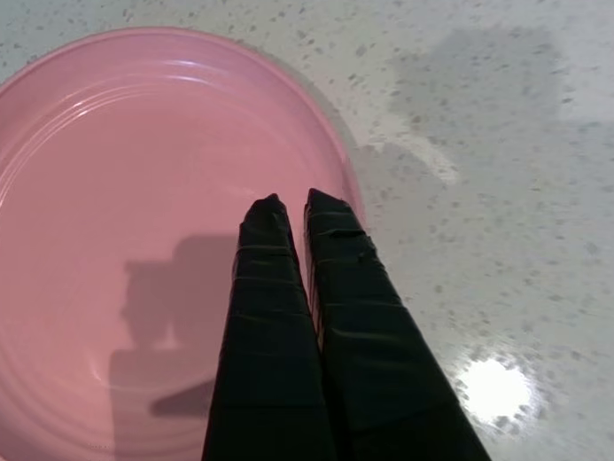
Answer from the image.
I want to know how far the surface at 165,88 is from the camera.
26.8 cm
How far is the salmon-pink plate at 89,253 from me, looking through this camera?
26.1 cm
What's the z-distance of the surface at 62,354 from the camera?
25.2 cm
I'd like the distance from the camera to the surface at 212,244.
25.6 cm
